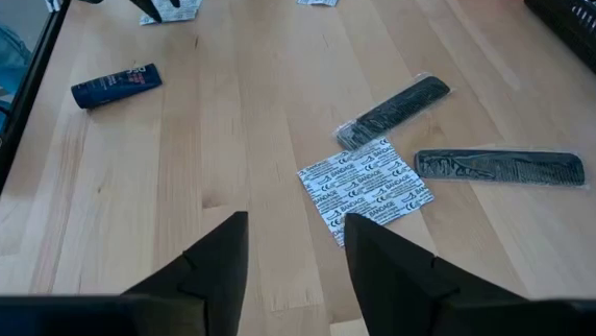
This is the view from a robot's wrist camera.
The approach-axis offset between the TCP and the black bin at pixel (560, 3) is 27 cm.
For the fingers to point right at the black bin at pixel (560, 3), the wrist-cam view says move up.
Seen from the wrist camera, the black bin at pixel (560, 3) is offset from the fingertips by 28 cm right.
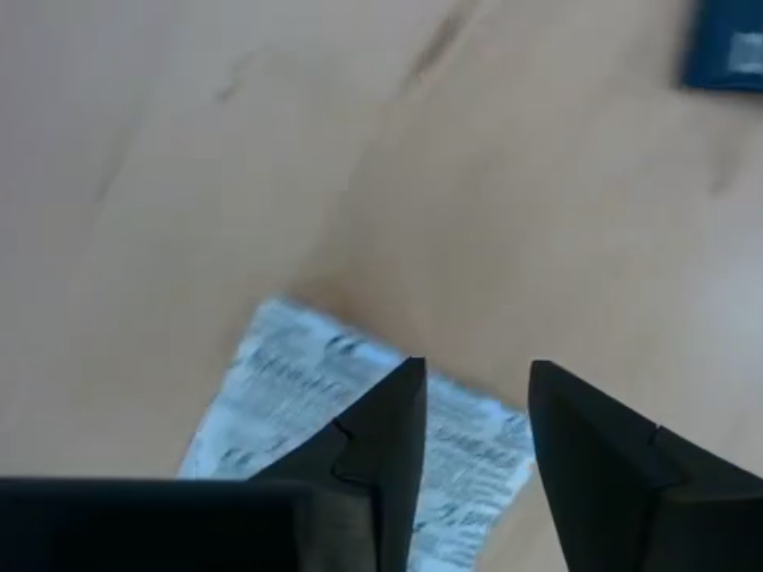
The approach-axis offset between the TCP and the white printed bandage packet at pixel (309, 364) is 2 cm.
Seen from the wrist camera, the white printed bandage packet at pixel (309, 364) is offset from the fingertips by 4 cm left.
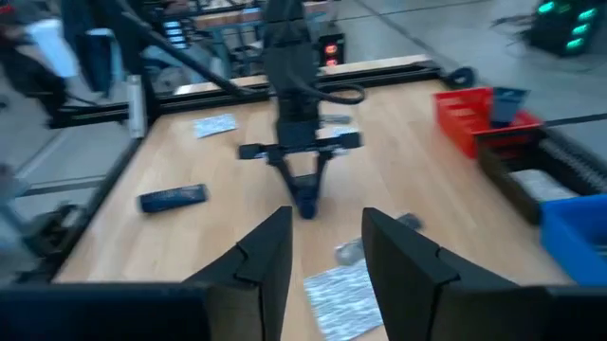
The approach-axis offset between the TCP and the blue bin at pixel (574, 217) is 22 cm.
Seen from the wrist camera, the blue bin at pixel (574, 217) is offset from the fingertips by 30 cm right.
